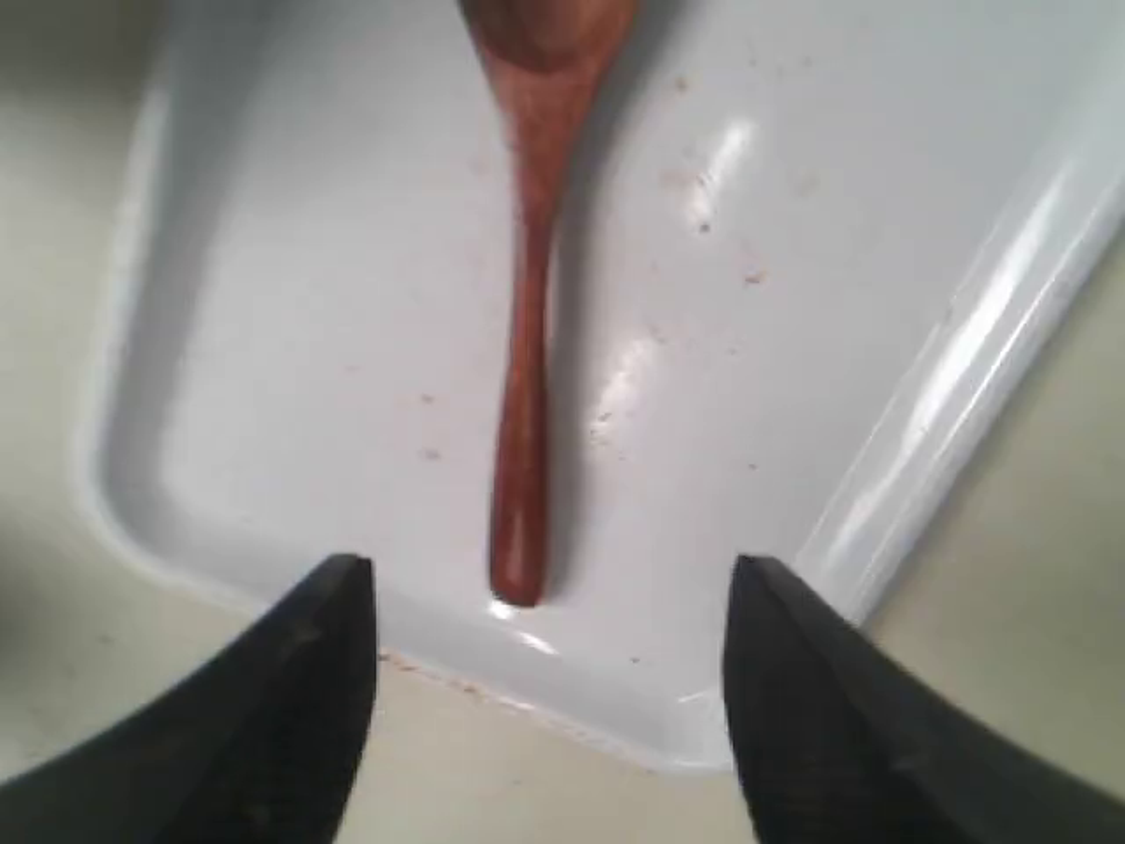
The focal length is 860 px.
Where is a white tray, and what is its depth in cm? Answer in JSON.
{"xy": [841, 210], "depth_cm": 19.1}
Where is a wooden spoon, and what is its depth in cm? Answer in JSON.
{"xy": [549, 51], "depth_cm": 17.3}
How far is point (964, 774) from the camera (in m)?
0.07
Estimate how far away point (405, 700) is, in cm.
24.7
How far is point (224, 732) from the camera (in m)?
0.07
